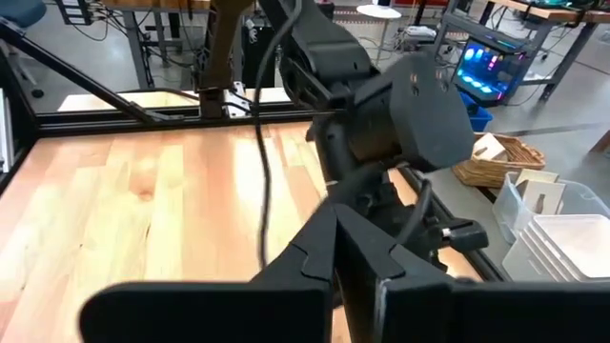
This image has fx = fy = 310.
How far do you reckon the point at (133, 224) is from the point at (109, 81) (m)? about 2.4m
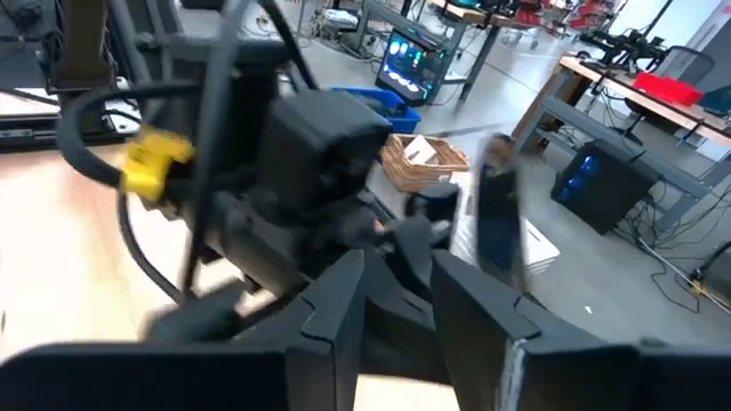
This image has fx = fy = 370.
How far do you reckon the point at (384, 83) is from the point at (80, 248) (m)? about 3.3m
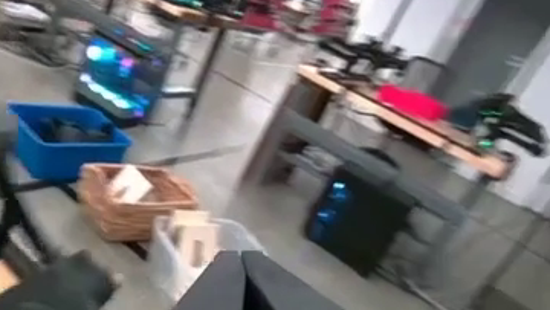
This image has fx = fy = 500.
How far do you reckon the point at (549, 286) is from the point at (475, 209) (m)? about 1.2m
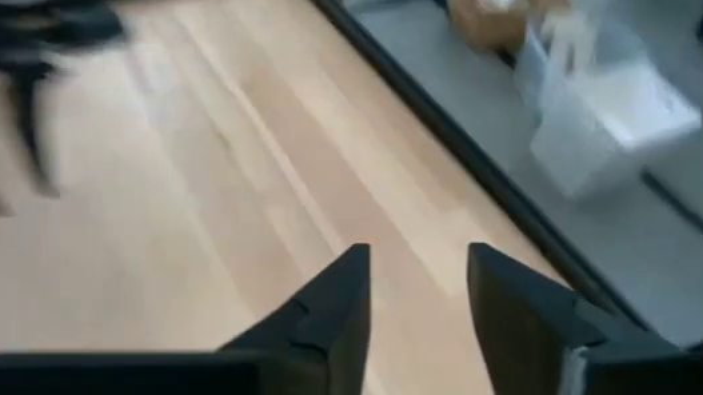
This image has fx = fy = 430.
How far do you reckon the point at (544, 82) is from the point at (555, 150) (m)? about 0.3m
